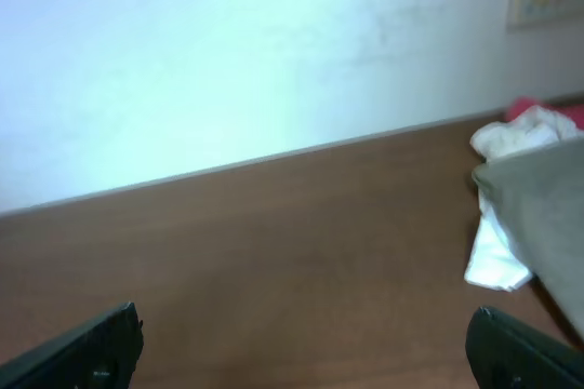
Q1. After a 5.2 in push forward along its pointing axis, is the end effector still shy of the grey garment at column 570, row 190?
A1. yes

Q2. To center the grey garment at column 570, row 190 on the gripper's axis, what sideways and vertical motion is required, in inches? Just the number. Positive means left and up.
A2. -11.3, -3.3

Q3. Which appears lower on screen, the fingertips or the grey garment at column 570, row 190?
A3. the fingertips

